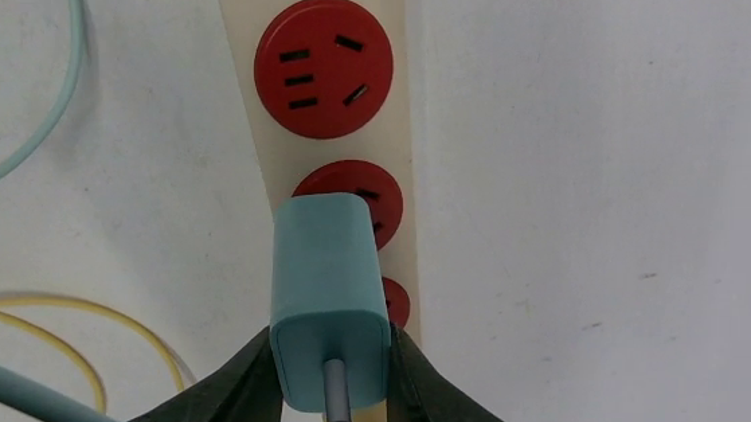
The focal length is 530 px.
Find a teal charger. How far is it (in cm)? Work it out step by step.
Location: (329, 309)
Endpoints: (272, 303), (384, 303)
Span in the image = 384 − 272 = 112 px
Physical span ≈ 2.6 cm
Depth = focal length × physical span ÷ span in the image = 530 × 2.6 ÷ 112 = 12.3 cm
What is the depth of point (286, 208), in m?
0.14
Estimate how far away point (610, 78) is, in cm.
17.8
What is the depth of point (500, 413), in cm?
29.4
